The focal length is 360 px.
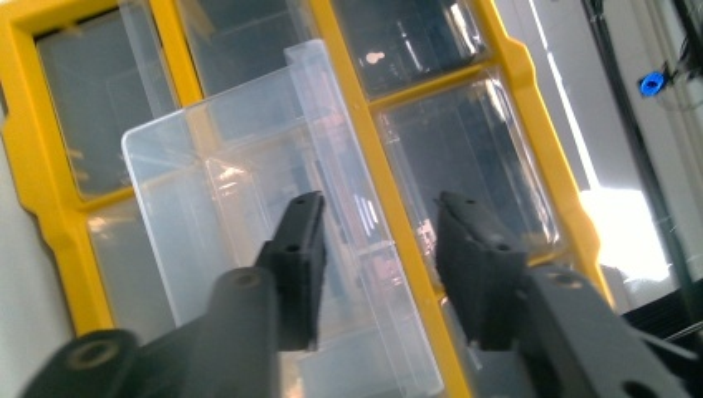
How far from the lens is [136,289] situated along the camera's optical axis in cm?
22.3

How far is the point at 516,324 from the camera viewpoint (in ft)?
0.247

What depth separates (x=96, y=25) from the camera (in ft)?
0.756

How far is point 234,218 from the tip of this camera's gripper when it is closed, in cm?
7.9

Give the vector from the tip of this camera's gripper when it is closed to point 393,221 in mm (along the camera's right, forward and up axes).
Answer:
(16, 100, -7)

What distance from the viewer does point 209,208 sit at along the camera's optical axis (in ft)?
0.527

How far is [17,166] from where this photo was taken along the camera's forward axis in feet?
0.697

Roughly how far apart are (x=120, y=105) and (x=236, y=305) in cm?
22.2

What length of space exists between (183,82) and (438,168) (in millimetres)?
164

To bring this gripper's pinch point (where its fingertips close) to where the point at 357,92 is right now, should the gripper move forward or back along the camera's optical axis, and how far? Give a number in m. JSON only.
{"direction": "forward", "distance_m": 0.105}

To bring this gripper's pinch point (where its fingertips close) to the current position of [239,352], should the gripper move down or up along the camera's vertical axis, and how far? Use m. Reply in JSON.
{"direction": "down", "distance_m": 0.016}

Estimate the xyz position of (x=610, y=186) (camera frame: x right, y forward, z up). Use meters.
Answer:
(1.133, 1.557, 0.050)

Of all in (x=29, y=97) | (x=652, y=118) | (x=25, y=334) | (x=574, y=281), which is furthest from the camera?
(x=652, y=118)

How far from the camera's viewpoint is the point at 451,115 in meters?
0.221

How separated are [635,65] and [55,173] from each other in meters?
2.002

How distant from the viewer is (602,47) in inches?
58.89

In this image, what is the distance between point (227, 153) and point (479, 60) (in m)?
0.157

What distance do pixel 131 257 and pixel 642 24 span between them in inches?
81.97

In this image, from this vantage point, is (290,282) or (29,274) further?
(29,274)

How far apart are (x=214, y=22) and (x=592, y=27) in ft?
5.865

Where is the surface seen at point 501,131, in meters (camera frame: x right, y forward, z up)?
(0.091, 0.217, 0.040)

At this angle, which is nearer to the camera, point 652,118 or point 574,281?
point 574,281

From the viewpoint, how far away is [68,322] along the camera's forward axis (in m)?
0.215

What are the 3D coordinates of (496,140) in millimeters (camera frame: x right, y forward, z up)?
(89, 218, 35)

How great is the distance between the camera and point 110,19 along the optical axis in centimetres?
23.0

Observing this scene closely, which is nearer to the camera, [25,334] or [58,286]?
[25,334]

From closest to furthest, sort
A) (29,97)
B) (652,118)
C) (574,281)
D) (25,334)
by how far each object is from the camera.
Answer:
(574,281), (25,334), (29,97), (652,118)
